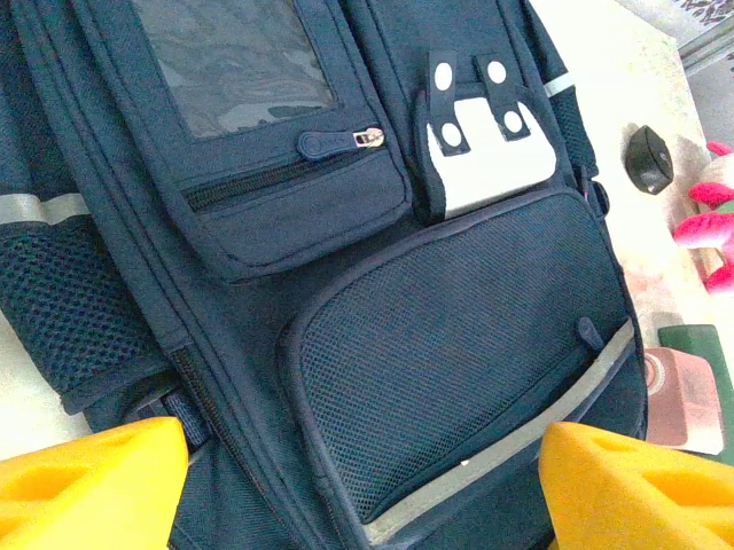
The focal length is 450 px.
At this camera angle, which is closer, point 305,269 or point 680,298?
point 305,269

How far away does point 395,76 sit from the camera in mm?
245

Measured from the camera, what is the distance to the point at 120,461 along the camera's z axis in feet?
0.235

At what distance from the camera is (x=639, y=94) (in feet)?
1.902

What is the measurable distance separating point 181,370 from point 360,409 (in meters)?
0.070

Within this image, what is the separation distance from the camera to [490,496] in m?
0.196

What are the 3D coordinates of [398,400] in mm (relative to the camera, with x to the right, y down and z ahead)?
(16, 51, 189)

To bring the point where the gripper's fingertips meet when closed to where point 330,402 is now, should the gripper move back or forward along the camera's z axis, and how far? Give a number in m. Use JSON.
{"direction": "forward", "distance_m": 0.081}

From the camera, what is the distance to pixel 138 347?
16.7cm

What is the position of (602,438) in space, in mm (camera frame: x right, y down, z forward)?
(45, 29, 82)

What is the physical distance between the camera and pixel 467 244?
0.231 metres

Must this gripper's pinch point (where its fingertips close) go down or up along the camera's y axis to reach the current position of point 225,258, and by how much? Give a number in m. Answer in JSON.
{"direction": "up", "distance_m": 0.042}

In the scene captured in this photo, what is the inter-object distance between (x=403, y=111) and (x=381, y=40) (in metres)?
0.044

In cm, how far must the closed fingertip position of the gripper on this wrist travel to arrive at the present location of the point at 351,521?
9.1

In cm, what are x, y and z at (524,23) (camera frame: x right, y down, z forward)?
(12.4, -19.1, 33.4)

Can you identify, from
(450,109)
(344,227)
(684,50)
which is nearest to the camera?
(344,227)

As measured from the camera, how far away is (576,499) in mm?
80

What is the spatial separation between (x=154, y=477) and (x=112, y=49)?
162mm

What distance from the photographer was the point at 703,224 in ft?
1.631

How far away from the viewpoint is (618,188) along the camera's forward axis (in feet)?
1.587

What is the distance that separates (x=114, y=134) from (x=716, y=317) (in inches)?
25.15

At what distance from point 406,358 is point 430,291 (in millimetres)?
35

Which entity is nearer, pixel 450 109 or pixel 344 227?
pixel 344 227

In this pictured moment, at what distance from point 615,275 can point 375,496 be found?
22.4cm

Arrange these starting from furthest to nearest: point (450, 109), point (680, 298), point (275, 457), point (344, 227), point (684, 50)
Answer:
point (684, 50)
point (680, 298)
point (450, 109)
point (344, 227)
point (275, 457)

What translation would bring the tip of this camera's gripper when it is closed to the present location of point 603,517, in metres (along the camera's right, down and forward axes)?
(0.038, 0.004, -0.023)

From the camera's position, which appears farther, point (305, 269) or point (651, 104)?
point (651, 104)
